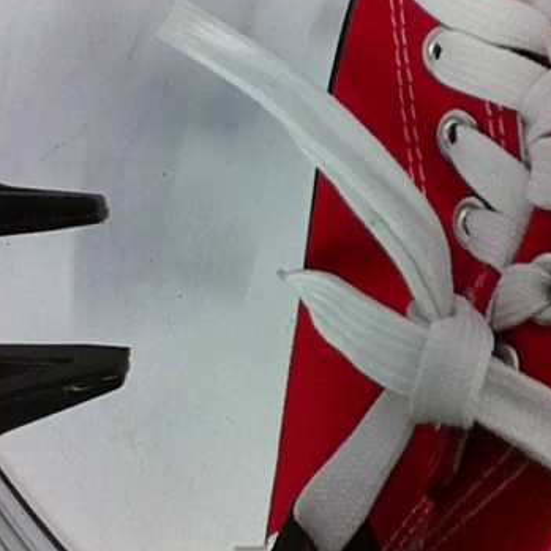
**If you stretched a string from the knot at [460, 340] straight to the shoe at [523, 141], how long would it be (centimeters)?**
Approximately 3.4 centimeters.

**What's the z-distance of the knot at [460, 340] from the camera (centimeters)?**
Roughly 7.0 centimeters from the viewpoint.

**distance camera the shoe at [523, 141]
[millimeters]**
Close to 82 millimeters.

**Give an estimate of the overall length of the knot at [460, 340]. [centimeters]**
It's 1.7 centimeters long.

